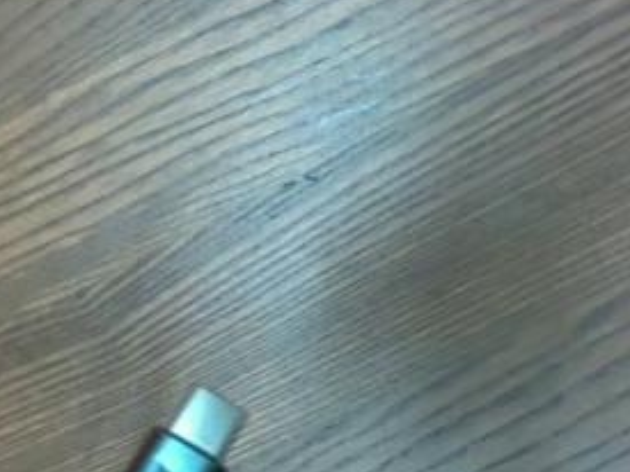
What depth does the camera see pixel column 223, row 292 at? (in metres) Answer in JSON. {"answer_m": 0.289}
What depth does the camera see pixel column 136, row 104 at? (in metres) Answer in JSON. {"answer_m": 0.285}
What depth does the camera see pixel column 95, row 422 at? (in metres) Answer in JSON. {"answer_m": 0.298}
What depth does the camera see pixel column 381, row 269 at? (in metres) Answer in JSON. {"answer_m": 0.283}
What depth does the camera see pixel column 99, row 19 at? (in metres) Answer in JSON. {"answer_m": 0.283}
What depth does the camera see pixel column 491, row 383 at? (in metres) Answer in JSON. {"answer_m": 0.284}
